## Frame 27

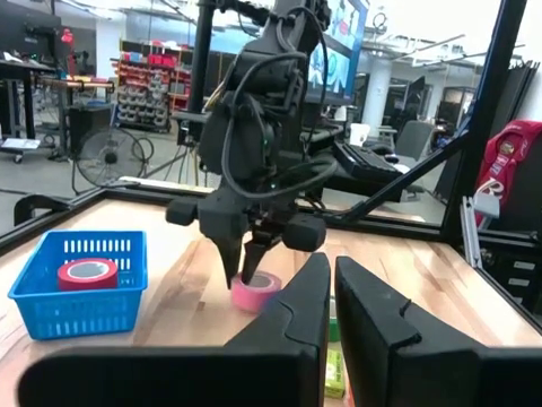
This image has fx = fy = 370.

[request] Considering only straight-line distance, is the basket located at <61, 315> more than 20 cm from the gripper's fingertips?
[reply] Yes.
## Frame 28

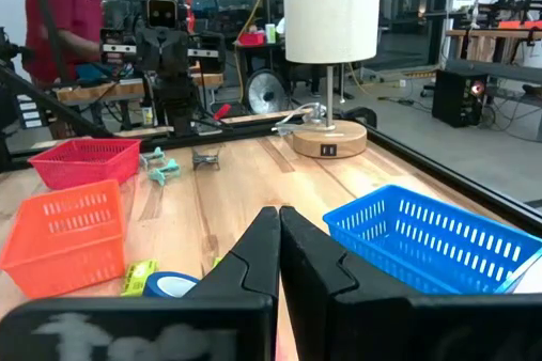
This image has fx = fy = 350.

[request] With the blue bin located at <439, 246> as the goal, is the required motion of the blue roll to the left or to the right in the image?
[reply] Right.
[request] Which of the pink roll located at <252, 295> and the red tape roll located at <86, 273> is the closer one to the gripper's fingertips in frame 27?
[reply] The pink roll.
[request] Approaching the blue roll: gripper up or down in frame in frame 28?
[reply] Down.
